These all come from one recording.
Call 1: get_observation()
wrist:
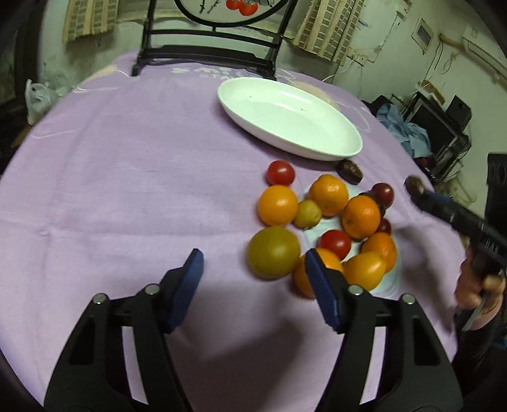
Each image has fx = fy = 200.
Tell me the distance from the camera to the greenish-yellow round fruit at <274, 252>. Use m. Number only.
0.125
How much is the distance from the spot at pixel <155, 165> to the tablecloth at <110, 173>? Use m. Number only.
0.048
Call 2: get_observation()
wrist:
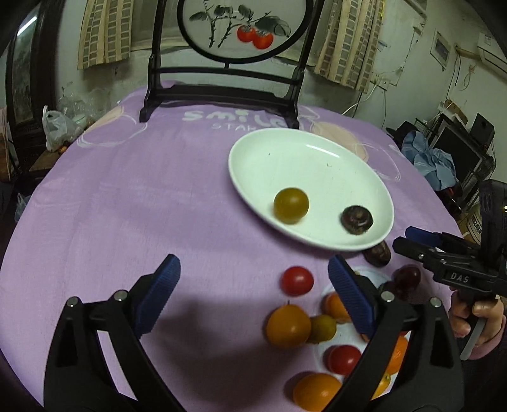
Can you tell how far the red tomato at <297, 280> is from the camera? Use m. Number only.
0.157
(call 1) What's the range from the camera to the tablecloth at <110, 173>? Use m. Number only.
0.152
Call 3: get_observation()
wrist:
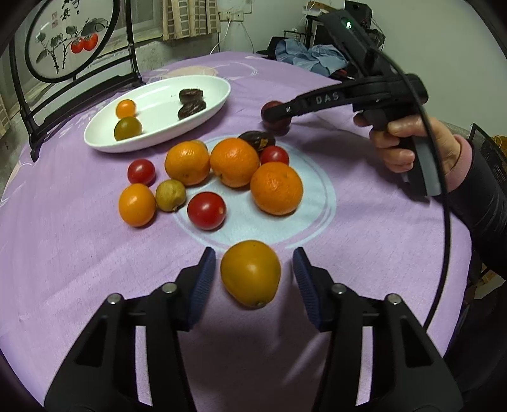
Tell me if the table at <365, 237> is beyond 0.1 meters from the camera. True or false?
True.
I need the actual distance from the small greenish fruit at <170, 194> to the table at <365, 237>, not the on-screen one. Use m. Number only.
0.170
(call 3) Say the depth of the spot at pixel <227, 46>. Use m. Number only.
1.006
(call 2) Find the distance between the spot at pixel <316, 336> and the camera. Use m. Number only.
0.128
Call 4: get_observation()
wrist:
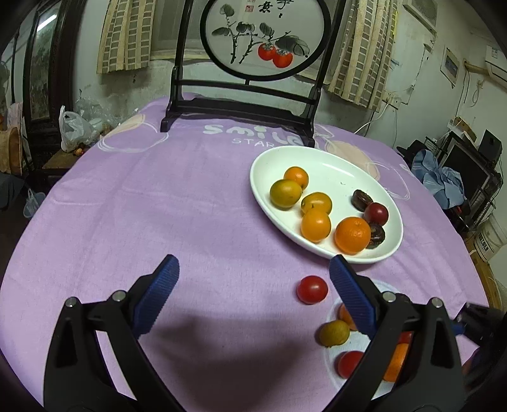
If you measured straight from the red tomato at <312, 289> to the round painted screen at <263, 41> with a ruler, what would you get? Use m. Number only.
0.463
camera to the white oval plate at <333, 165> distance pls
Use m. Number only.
0.362
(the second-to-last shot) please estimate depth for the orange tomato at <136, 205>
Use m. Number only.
0.137
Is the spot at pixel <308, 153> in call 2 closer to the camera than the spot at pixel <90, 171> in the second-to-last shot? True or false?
False.
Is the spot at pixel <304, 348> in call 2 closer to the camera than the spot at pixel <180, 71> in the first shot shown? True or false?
True.
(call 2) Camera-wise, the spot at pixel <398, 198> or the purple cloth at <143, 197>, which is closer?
purple cloth at <143, 197>
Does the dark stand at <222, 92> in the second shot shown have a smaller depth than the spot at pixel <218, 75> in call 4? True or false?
True.
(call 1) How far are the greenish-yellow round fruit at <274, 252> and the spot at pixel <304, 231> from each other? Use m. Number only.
0.068
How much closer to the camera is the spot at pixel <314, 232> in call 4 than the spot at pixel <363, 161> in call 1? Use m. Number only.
0.113
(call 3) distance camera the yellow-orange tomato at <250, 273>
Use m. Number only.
0.102
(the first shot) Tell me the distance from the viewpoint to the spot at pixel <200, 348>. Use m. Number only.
0.097
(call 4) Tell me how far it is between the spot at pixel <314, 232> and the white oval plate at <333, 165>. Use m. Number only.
0.209
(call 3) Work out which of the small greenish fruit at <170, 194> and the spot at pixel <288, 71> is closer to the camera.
small greenish fruit at <170, 194>
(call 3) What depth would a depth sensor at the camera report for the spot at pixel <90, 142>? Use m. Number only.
0.192
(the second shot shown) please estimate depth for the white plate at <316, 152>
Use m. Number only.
0.345
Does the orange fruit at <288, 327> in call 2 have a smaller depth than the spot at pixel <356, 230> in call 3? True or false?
True.
